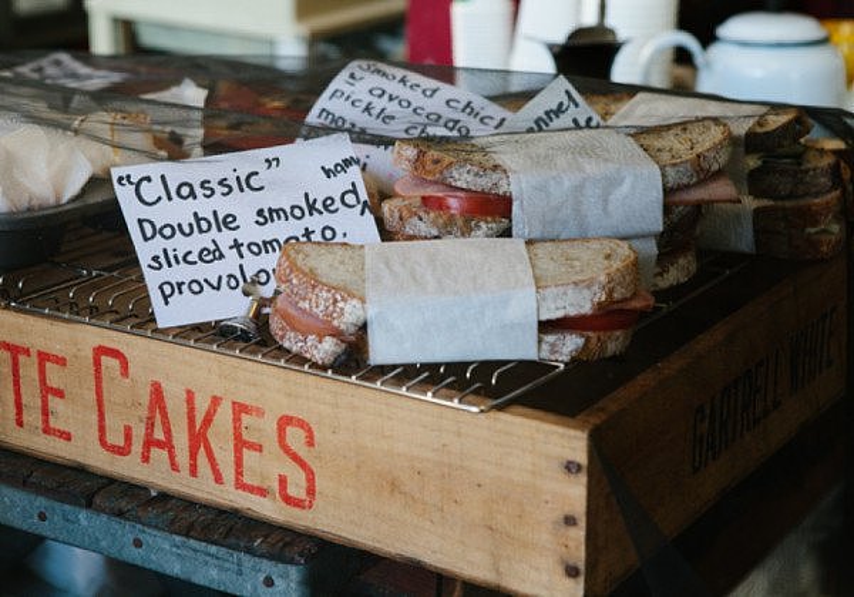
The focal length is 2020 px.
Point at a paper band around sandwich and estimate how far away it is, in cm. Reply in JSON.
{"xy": [450, 301], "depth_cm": 96.9}
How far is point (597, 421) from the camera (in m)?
0.934
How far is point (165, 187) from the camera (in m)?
1.081
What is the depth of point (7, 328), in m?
1.086
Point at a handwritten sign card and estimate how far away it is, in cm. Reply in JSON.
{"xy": [236, 220], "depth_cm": 107.7}
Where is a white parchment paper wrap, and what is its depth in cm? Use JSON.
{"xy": [580, 184], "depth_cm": 104.7}
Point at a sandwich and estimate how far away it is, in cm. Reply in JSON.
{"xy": [562, 289], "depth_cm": 98.3}
